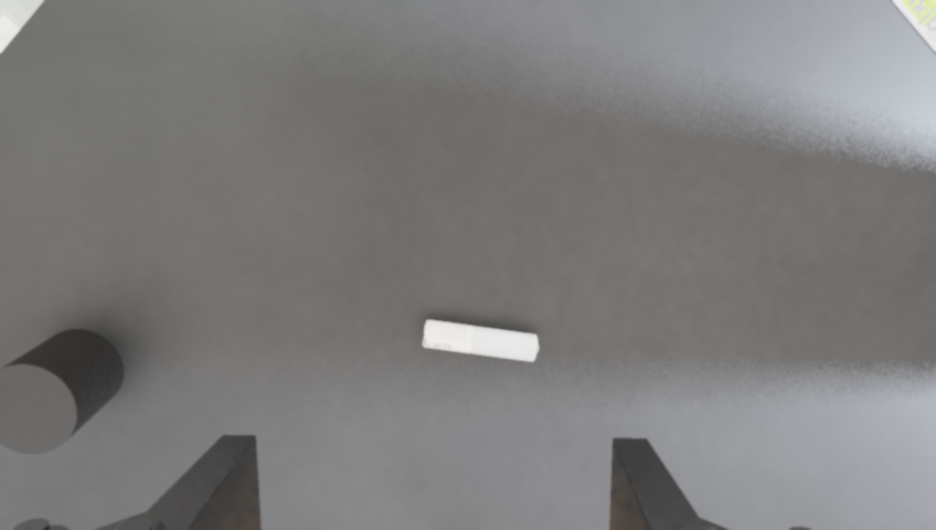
the battery at (480, 340) side-to-side offset relative to the gripper = Right 0.8 cm.
end effector centering move for the spot at (16, 224) = Left 16.7 cm; up 3.3 cm.
gripper-frame vertical shift to the spot at (43, 82) = Up 8.5 cm.
required lateral move for the cylinder at (56, 390) = Left.
